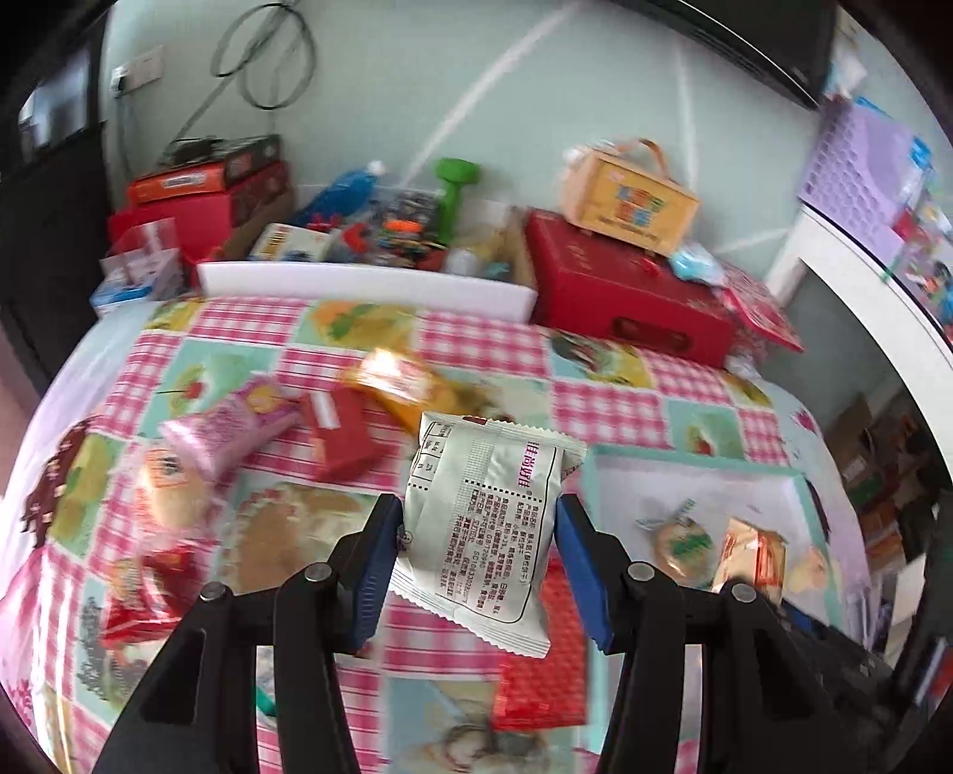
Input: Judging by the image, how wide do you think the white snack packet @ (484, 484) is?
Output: From the image, the width of the white snack packet @ (484, 484) is estimated at 4.7 cm.
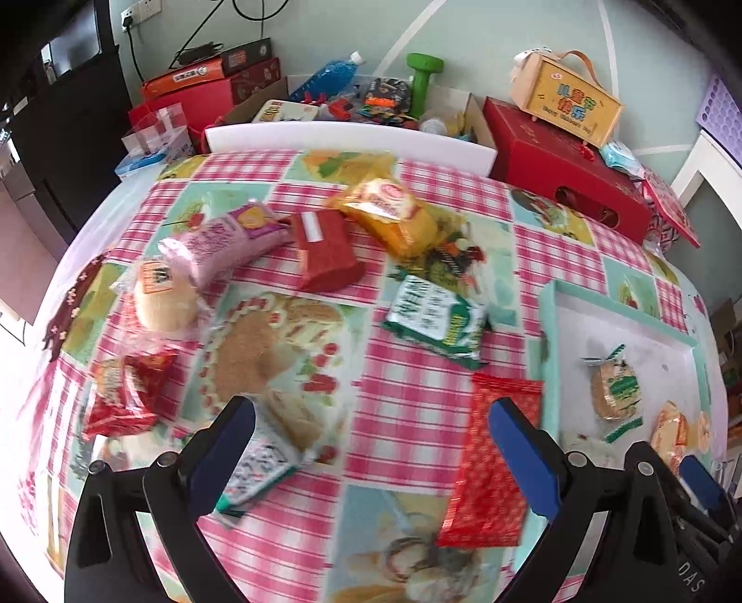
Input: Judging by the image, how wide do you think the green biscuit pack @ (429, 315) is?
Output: From the image, the width of the green biscuit pack @ (429, 315) is estimated at 4.2 cm.
